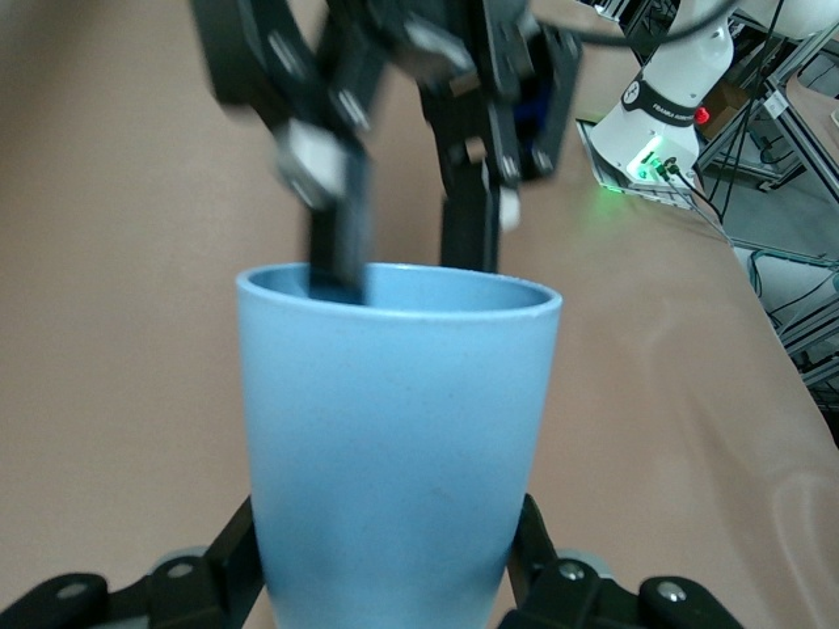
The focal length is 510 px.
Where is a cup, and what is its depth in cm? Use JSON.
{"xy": [395, 406], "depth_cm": 9.7}
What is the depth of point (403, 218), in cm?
67.9
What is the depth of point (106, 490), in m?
0.400
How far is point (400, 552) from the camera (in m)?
0.109
